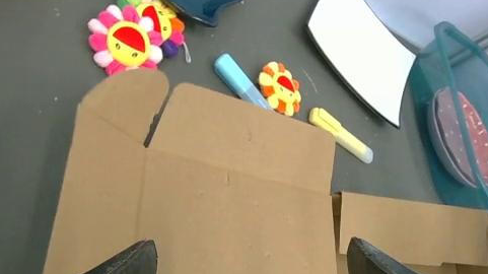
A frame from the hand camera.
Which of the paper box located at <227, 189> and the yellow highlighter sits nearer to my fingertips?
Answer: the paper box
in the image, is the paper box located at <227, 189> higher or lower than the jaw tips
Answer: higher
